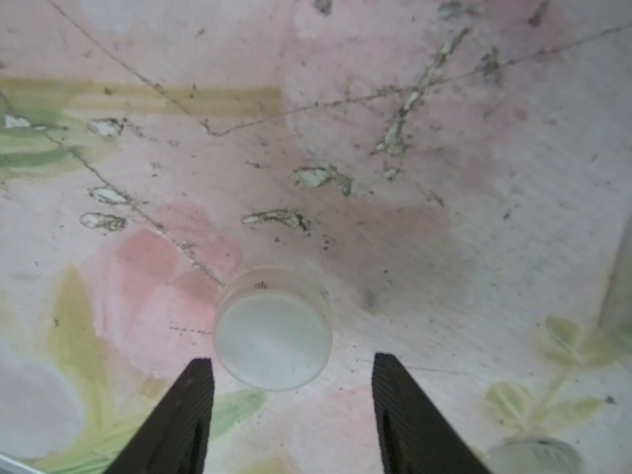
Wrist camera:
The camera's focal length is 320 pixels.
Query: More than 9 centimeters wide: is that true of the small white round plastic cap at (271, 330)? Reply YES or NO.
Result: NO
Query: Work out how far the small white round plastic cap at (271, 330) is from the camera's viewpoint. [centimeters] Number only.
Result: 10.1
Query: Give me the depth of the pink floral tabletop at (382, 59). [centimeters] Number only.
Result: 8.4
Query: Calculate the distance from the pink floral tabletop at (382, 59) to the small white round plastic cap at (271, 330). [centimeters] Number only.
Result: 8.1
